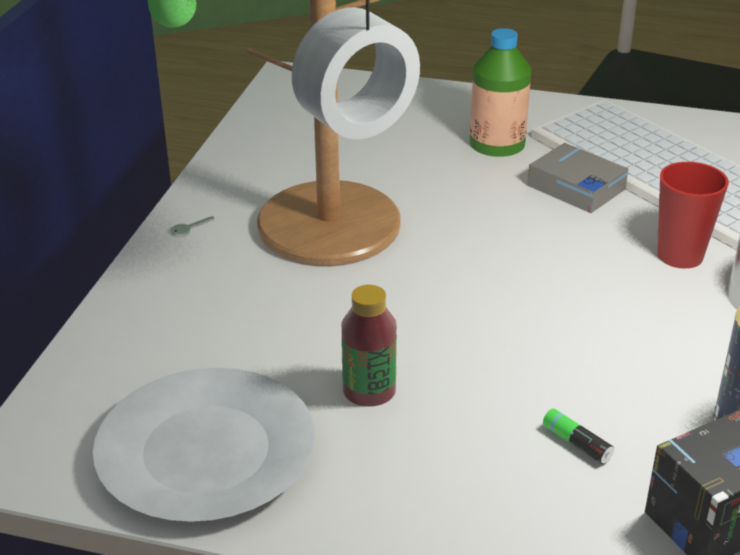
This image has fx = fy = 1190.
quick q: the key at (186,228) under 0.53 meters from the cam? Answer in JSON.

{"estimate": false}

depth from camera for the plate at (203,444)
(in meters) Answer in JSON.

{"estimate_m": 1.027}

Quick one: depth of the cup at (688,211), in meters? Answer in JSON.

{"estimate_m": 1.195}

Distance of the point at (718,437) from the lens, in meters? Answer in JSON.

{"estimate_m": 0.928}

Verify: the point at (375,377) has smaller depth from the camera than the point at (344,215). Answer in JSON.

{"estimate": true}

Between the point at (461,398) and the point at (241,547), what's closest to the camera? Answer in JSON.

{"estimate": "point at (241,547)"}

